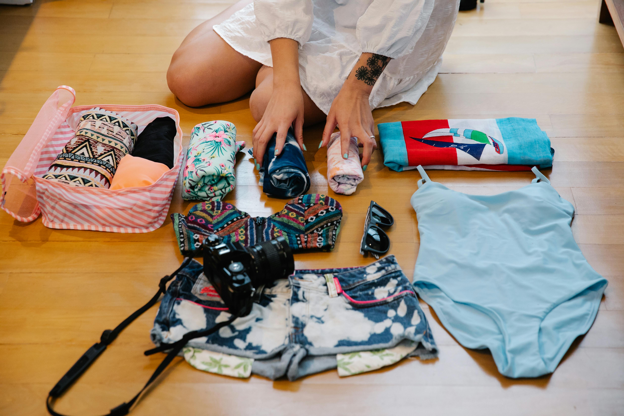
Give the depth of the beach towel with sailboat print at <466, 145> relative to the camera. Approximately 1251 millimeters.
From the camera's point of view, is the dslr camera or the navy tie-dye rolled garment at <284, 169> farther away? The navy tie-dye rolled garment.
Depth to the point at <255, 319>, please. Approximately 972 millimeters.
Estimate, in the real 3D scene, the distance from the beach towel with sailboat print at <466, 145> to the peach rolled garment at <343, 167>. Approximately 264 millimeters.
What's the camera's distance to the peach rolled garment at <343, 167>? Approximately 1160 millimeters.
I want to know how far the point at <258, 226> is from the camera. Approximately 1097 millimeters.
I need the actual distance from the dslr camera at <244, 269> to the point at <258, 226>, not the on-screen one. Approximately 156 millimeters.
